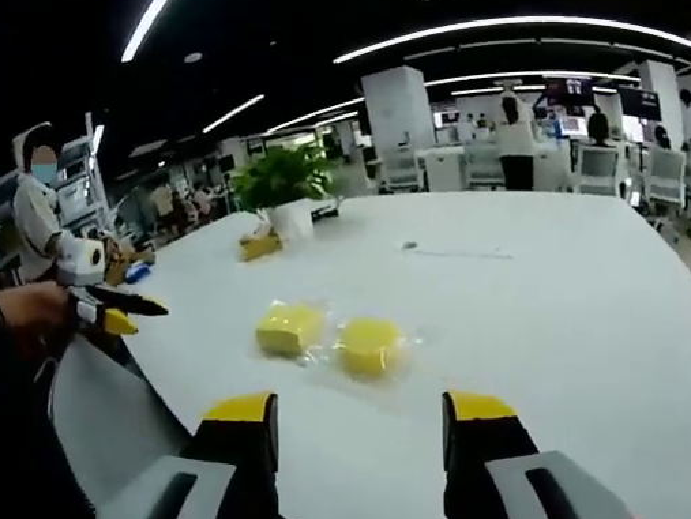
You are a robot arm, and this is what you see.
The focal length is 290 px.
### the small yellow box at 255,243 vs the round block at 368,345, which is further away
It's the small yellow box.

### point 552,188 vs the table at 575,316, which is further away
It's point 552,188.

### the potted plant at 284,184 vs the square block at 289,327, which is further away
It's the potted plant.

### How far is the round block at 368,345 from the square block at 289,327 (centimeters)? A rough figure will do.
The distance is about 13cm.

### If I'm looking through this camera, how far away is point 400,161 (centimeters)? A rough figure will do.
Around 343cm.

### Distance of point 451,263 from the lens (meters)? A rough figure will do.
0.55m, roughly.

